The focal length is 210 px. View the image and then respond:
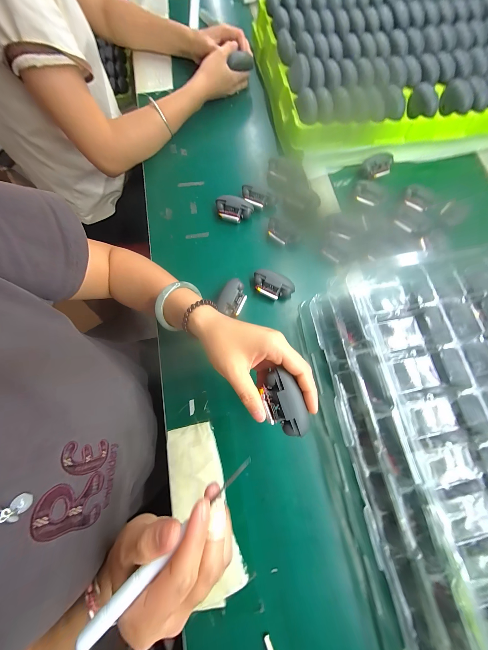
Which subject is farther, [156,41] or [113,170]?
[156,41]

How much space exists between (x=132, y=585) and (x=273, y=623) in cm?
22.4

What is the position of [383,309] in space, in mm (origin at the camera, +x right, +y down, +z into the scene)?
(155, -18, 240)

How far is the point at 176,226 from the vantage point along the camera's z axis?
37.8cm

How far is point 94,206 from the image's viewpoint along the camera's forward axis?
533mm

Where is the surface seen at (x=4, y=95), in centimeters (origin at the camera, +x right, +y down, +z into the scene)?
(-37.5, -35.8, 33.6)

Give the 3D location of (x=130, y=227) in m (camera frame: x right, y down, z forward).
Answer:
(-0.301, -0.258, 0.570)

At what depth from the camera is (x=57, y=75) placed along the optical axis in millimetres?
283

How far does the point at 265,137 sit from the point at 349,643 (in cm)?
75.0

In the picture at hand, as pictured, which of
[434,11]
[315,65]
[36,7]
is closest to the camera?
[36,7]

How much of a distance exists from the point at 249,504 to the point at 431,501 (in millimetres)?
193

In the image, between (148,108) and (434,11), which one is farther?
(434,11)

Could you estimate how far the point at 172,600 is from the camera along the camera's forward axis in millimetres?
131

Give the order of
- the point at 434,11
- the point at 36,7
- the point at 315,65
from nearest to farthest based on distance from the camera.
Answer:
the point at 36,7 → the point at 315,65 → the point at 434,11

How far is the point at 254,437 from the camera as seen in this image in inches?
11.61

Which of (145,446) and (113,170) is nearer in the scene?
(145,446)

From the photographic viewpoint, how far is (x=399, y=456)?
0.230m

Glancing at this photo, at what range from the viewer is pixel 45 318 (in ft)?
0.611

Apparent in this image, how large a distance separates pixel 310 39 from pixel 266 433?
26.34 inches

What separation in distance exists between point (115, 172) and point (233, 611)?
26.09 inches

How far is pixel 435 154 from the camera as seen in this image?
0.414 meters

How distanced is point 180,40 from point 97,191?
354mm

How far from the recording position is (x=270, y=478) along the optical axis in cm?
28.1
